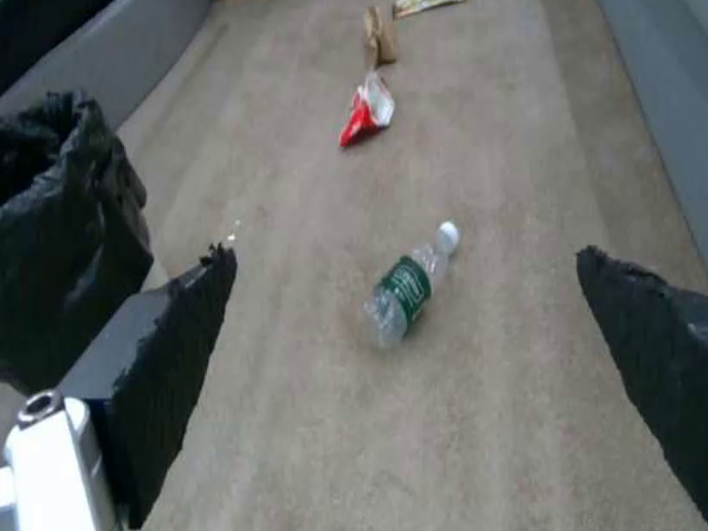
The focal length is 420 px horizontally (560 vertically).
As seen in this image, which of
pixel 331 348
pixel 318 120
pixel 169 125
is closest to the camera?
pixel 331 348

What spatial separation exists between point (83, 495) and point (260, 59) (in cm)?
124.4

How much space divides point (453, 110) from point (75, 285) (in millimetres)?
667

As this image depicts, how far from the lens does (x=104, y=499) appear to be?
7.2cm

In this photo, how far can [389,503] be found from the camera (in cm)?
45.2

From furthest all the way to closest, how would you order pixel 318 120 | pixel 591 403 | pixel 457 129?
pixel 318 120, pixel 457 129, pixel 591 403

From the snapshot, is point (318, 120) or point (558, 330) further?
point (318, 120)

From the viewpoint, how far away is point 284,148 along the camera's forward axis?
0.91 m

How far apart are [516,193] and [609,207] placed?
0.13 meters

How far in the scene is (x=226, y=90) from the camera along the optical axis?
44.74 inches

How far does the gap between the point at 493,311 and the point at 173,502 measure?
43.8 cm

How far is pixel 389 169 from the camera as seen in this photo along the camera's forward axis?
780mm

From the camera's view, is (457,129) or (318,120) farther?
(318,120)

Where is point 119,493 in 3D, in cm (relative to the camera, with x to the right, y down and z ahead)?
(-4.2, 3.1, 7.7)

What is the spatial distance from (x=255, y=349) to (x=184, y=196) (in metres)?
0.40

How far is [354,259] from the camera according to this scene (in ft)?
2.20

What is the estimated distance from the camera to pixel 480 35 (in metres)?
0.98

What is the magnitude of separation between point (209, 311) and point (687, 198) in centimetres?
66.0

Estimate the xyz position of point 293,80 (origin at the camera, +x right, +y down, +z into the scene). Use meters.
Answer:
(-0.153, -0.353, 1.079)

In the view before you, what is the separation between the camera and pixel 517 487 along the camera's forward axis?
0.43 meters

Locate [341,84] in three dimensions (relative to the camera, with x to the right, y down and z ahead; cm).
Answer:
(-2.8, -32.1, 100.1)

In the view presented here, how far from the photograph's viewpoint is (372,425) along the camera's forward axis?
0.51 m

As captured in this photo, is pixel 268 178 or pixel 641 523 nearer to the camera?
pixel 641 523
